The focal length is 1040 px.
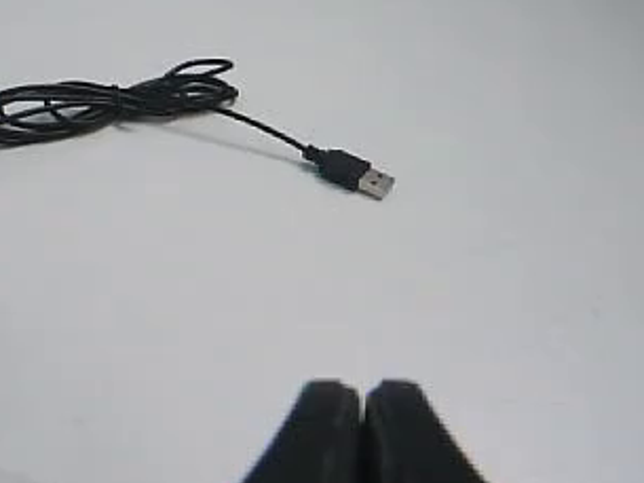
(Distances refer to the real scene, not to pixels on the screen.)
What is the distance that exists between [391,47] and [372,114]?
0.074 metres

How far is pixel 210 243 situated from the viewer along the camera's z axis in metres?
0.411

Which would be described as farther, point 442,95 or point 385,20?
point 385,20

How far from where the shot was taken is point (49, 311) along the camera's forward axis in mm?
372

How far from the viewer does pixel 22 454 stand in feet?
1.061

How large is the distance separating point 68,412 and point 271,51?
0.258 meters

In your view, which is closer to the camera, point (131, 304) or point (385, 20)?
point (131, 304)

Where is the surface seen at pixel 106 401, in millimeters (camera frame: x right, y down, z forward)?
(-70, 52, 343)

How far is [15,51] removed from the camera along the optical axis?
1.659 feet

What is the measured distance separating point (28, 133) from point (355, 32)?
0.654 feet

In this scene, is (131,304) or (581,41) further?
(581,41)

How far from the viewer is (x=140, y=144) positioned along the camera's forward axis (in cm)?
45.9

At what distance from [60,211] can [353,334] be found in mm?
129

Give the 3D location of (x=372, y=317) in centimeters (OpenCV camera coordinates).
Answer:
(1.9, 2.8, 38.9)

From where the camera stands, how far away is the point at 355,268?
410 millimetres

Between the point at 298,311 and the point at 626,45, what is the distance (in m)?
0.310

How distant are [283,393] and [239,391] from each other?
1.5 centimetres

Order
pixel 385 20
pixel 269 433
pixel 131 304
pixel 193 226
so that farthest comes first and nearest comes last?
pixel 385 20 → pixel 193 226 → pixel 131 304 → pixel 269 433

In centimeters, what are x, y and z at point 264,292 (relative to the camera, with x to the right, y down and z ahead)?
(-2.1, 1.9, 39.3)

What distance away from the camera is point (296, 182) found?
451mm

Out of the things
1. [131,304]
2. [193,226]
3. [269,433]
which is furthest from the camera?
[193,226]

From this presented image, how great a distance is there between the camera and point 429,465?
0.310ft

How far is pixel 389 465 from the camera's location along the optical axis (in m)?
0.095
